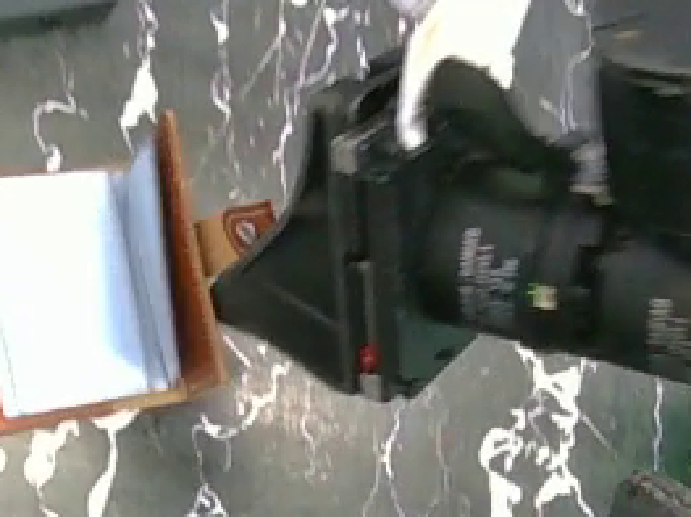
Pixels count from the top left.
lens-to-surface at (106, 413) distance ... 18.1 inches
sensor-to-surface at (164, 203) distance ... 17.1 inches
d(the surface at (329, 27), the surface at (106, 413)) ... 8.5 inches
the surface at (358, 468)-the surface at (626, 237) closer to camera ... The surface at (626, 237)
